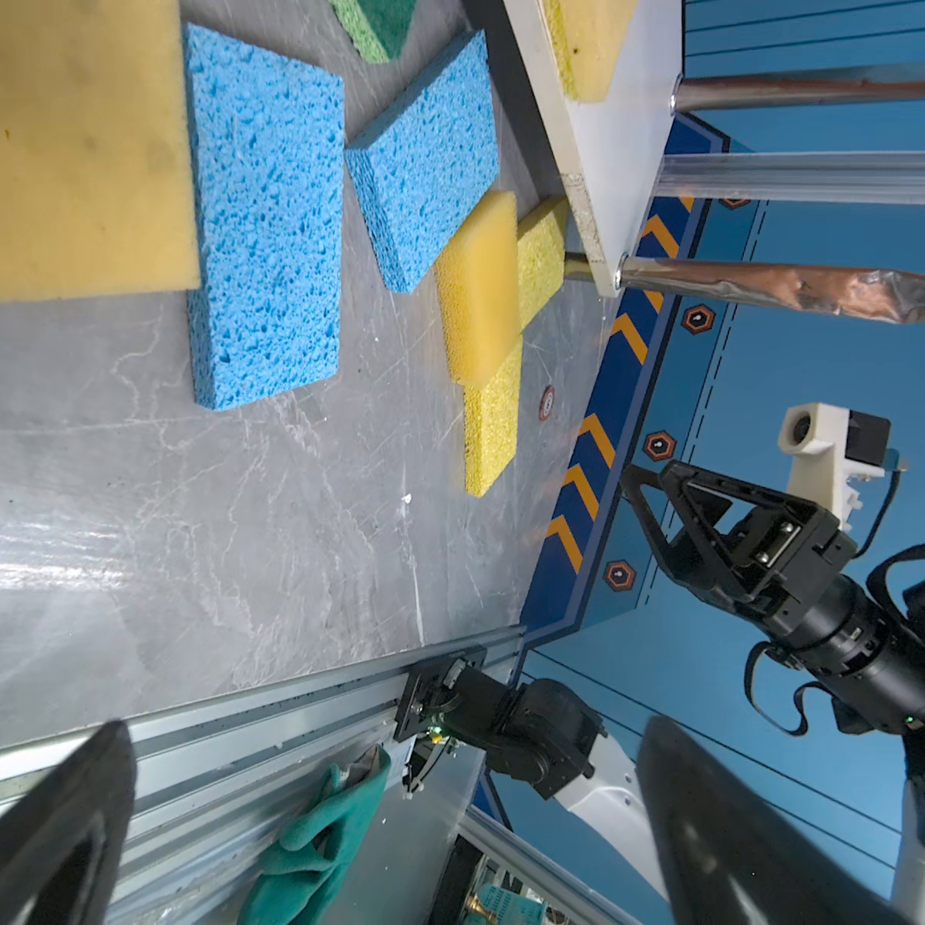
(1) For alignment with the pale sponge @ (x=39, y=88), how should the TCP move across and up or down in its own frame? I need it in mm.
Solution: Left by 85 mm and up by 106 mm.
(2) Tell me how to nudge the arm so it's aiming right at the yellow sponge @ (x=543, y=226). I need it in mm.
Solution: Right by 133 mm and up by 53 mm.
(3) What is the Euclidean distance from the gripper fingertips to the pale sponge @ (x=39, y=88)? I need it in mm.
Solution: 164 mm.
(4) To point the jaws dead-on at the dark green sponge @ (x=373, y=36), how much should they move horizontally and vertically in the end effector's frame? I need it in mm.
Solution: Left by 3 mm and up by 138 mm.
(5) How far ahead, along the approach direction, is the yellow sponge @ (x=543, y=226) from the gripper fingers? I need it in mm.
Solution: 398 mm.
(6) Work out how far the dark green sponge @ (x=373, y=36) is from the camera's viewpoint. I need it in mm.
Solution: 224 mm.
